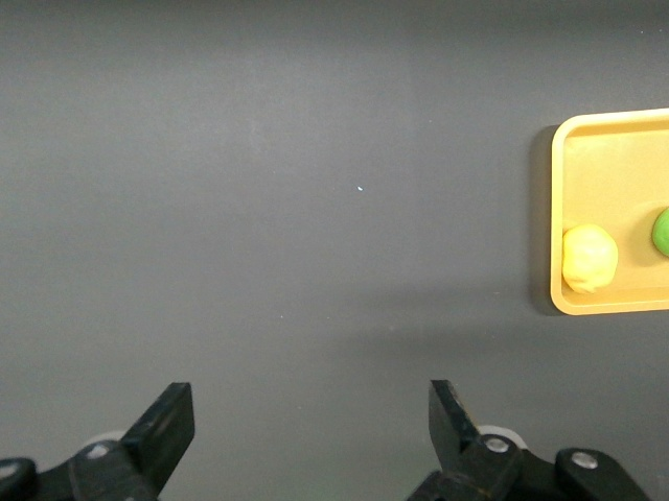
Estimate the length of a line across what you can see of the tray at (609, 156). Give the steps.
Physical span ≈ 26.5 cm
Edge pixels: (609, 113), (609, 312)
Span in the image = 312 − 113 = 199 px
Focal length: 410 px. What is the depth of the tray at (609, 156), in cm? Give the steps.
Distance = focal length × physical span ÷ span in the image = 410 × 26.5 ÷ 199 = 54.6 cm
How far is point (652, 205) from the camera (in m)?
0.55
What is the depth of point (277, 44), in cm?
53.1
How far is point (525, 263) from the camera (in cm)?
57.0
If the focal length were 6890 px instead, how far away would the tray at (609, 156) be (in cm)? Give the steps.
Distance = focal length × physical span ÷ span in the image = 6890 × 26.5 ÷ 199 = 917.5 cm
